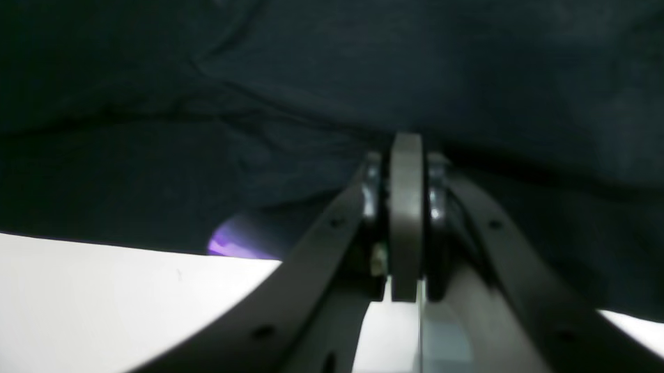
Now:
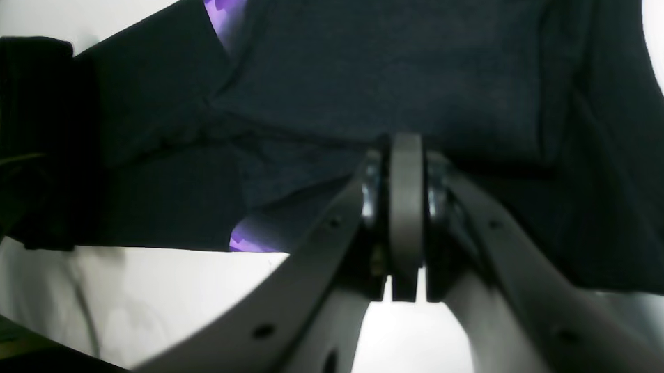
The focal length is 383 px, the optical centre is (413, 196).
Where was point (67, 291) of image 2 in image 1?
out of view
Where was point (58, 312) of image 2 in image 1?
out of view
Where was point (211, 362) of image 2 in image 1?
on the gripper
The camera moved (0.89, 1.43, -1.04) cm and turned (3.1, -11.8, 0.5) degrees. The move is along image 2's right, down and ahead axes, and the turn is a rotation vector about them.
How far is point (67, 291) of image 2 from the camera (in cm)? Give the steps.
Match in image 1: out of view, so can't triangulate
Depth ≈ 38.7 cm
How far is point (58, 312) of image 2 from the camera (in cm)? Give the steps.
Match in image 1: out of view, so can't triangulate
Depth ≈ 40.0 cm
